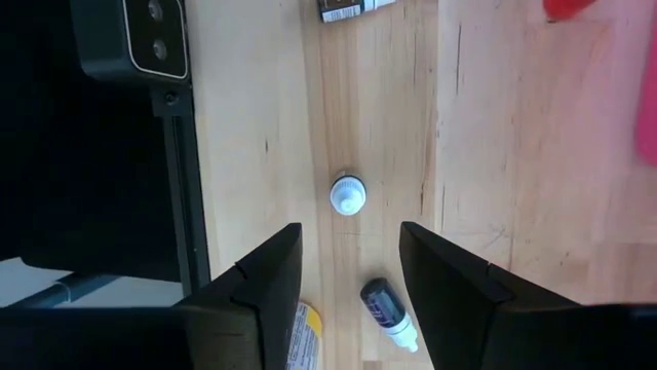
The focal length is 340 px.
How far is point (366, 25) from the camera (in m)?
0.183
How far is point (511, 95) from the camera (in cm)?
18.3
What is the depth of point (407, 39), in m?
0.182
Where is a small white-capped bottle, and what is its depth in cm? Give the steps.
Location: (346, 195)
Opposite edges: (330, 195), (365, 195)
Size in pixels = 365 - 330 = 35 px
Physical size: about 1.8 cm
Distance from the camera = focal length * physical size / size in pixels = 340 * 1.8 / 35 = 17.5 cm
